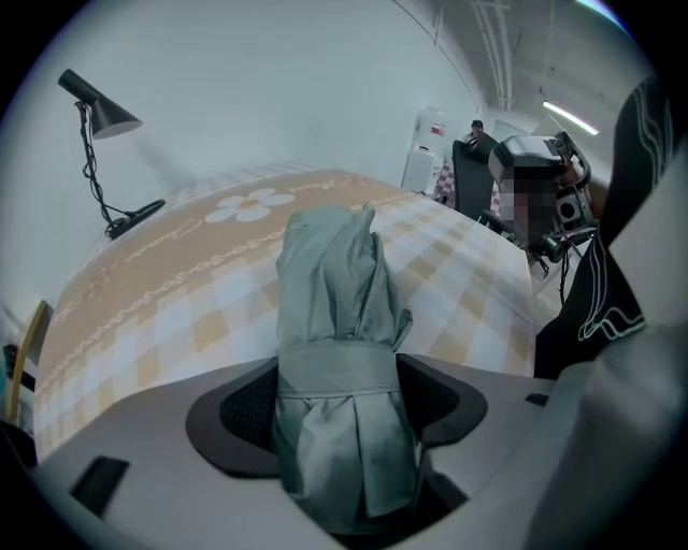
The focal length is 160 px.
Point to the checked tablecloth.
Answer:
[183, 312]

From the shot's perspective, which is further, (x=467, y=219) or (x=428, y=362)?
(x=467, y=219)

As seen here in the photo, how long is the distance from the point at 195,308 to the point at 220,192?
0.400 metres

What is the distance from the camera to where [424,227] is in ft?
0.876

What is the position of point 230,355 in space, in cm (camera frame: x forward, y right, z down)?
(10.2, -8.6, 6.0)

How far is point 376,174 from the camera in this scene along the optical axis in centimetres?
127.1

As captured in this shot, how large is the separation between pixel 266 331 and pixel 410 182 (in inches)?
76.21

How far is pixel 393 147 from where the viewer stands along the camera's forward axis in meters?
1.206

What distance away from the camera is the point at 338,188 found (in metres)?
0.378

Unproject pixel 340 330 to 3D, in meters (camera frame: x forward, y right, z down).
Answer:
(0.074, -0.002, 0.026)

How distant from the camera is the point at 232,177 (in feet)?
1.540

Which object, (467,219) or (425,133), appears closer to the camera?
(467,219)

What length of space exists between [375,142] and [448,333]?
56.82 inches

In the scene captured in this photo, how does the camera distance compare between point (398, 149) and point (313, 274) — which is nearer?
point (313, 274)

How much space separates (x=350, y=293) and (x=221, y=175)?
79.3 centimetres

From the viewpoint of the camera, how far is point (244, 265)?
0.554 ft

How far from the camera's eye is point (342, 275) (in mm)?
81

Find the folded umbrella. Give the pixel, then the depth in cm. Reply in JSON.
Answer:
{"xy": [334, 281], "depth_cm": 8.0}

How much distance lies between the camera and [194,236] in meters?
0.207
